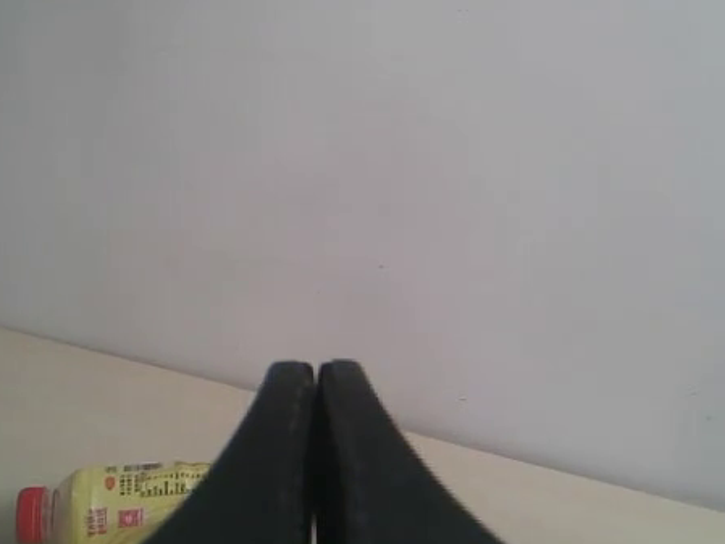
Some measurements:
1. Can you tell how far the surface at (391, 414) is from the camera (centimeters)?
83.1
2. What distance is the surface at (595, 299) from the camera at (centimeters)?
73.1
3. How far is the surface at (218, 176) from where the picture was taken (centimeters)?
79.4
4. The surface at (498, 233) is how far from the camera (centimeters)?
73.4
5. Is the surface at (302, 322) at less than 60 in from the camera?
yes
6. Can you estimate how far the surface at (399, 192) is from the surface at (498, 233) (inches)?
3.8
